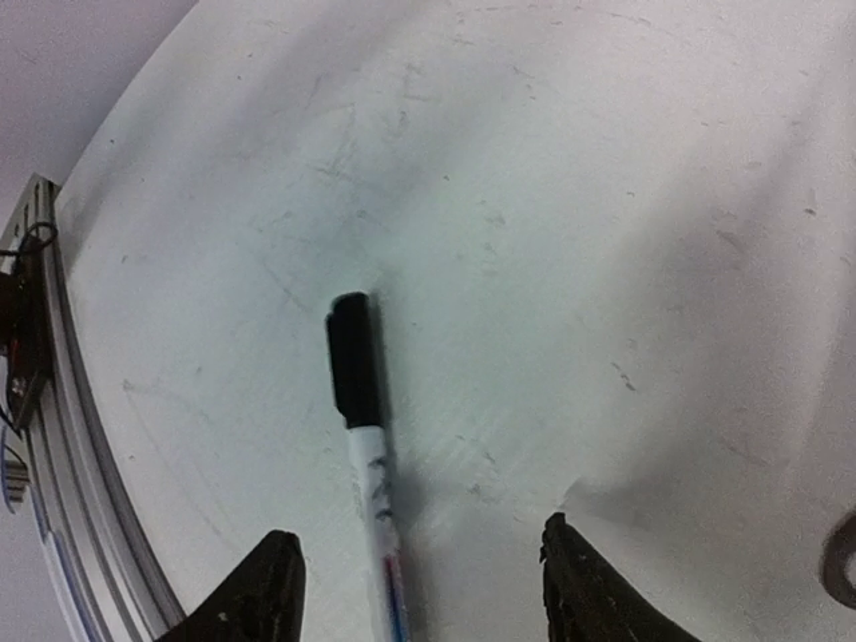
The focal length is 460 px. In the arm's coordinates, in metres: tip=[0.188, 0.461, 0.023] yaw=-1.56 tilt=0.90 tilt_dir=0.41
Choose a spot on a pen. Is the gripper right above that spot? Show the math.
Pen: at (364, 442)
Where the gripper would land: (467, 540)
Offset right in the image ≈ -0.031 m
Offset up in the image ≈ 0.028 m
Image right, in the arm's axes = (cos(yaw), sin(yaw)) = (cos(-1.56), sin(-1.56)) = (0.011, -1.000)
Image up, in the arm's axes = (-sin(yaw), cos(yaw)) = (1.000, 0.011)
Move = offset right × image right + offset up × image up = -0.031 × (0.011, -1.000) + 0.028 × (1.000, 0.011) = (0.028, 0.031) m
Goal = tip + move = (0.188, 0.461) + (0.028, 0.031) = (0.216, 0.492) m
Distance to move = √(0.028² + 0.031²) = 0.042 m
Lined up (within 0.02 m)? 0.042 ≥ 0.02, so no
